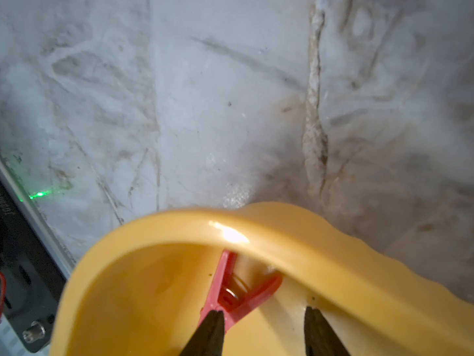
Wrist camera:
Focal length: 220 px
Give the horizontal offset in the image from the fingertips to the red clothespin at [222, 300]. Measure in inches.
left 0.8 in
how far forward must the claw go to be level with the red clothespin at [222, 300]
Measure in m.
0.012 m
